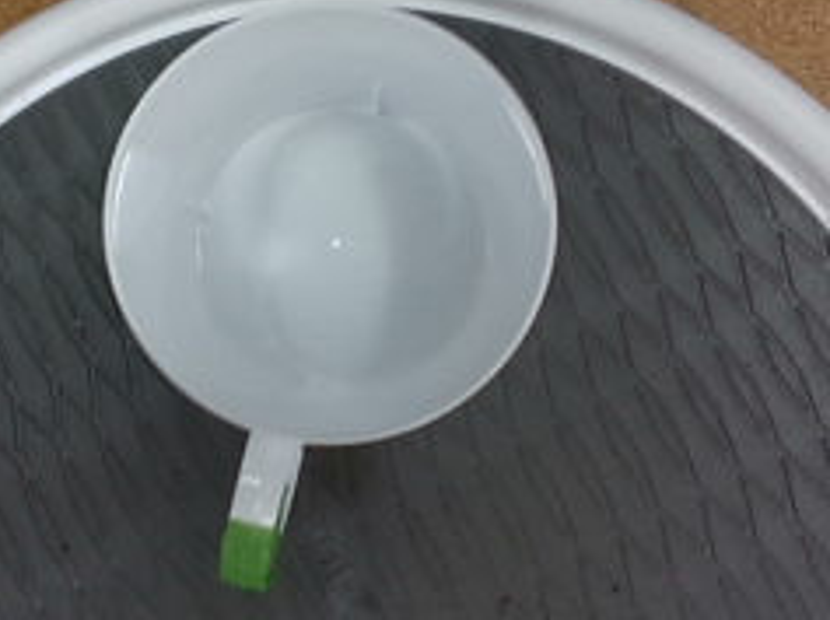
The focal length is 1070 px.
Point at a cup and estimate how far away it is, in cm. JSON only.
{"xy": [330, 211], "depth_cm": 24.5}
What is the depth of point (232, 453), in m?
0.248
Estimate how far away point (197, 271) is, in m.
0.238
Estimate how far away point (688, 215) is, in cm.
24.5
